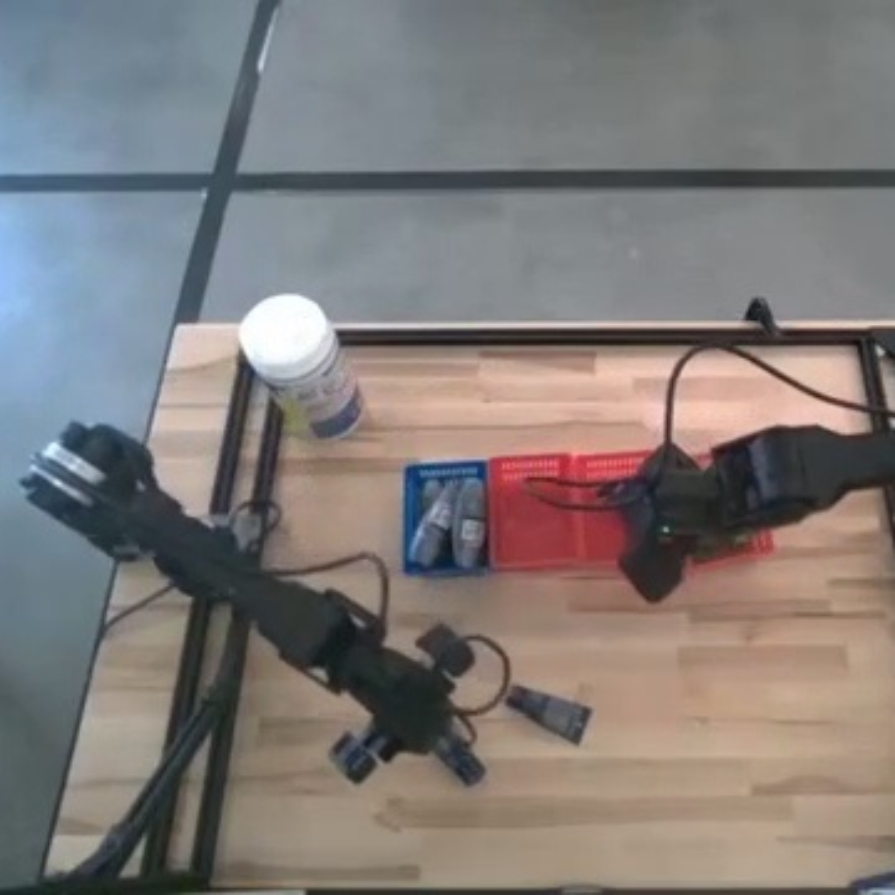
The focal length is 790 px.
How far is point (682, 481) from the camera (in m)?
0.68
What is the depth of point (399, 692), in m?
0.73
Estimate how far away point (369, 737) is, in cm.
85.0
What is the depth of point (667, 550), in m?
0.80
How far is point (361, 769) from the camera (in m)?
0.82
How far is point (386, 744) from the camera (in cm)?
84.8
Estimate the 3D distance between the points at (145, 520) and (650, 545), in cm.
45.6
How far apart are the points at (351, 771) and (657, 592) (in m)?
0.37
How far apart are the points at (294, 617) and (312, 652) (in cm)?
3.7
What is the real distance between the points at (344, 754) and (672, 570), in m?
0.40
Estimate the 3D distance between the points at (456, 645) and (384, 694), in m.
0.16
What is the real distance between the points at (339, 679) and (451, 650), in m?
0.16
